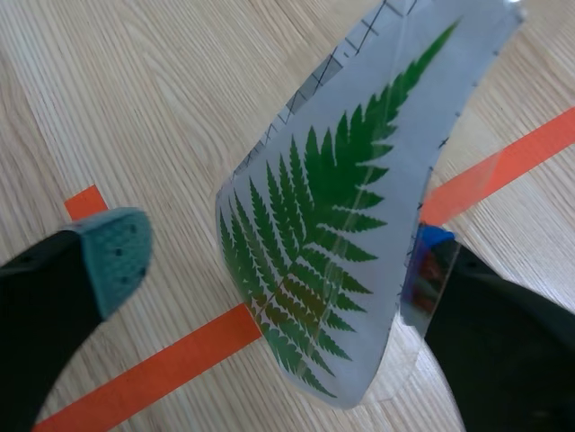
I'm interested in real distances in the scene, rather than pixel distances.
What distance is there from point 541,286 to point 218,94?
228mm

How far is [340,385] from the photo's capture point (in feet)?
0.344

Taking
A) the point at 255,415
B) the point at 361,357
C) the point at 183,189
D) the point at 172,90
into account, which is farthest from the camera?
the point at 172,90

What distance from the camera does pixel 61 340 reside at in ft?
0.311

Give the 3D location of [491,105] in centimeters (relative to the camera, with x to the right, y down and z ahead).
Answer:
(13.5, -7.4, 23.6)

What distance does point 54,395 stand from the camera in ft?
0.566

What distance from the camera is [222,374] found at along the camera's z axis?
179 mm

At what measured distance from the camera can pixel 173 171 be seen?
21.2cm

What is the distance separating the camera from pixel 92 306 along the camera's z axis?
104 millimetres

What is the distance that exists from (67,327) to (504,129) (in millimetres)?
259

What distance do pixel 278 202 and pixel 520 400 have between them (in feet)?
0.226

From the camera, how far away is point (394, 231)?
0.071m

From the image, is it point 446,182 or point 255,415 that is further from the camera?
point 446,182

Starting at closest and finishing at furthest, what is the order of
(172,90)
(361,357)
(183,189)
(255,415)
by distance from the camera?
(361,357)
(255,415)
(183,189)
(172,90)

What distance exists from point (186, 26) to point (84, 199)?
0.138 meters

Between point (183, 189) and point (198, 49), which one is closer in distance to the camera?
point (183, 189)

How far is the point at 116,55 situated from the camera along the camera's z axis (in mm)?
235

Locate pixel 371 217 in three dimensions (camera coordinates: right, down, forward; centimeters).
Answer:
(1.6, 0.1, 7.2)

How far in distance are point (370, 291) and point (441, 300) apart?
0.025 metres

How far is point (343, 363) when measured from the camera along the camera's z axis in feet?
0.323

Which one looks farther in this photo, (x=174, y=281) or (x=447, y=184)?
(x=447, y=184)

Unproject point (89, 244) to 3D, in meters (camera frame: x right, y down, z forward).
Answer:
(-0.058, 0.009, 0.099)

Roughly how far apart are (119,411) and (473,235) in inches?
8.44
